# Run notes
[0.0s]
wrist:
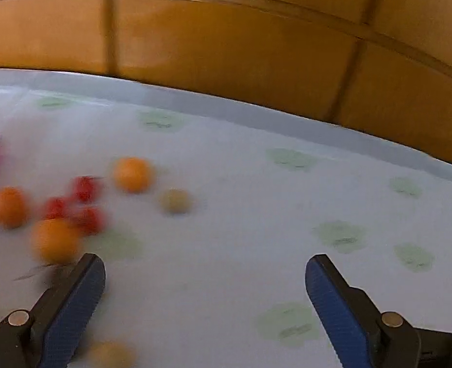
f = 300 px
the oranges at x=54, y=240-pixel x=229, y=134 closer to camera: oranges at x=54, y=240
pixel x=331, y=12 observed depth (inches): 14
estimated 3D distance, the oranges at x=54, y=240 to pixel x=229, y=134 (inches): 10
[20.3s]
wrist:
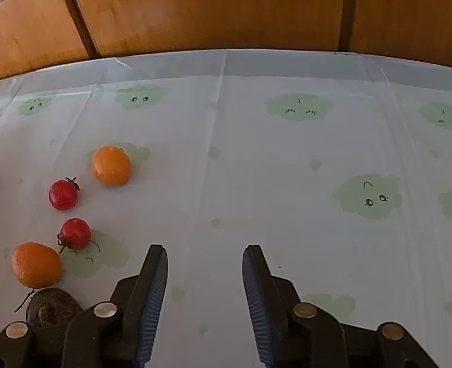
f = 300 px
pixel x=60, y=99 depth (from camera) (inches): 13
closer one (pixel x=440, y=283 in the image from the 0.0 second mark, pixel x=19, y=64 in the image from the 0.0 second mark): pixel x=440, y=283 in the image from the 0.0 second mark
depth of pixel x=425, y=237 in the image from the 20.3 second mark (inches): 8
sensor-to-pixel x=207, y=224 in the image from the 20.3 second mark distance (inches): 9
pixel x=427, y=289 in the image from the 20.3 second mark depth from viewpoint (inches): 7
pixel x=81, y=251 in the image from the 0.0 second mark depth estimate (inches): 9
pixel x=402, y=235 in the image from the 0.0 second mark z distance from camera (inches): 13
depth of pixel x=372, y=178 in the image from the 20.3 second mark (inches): 10
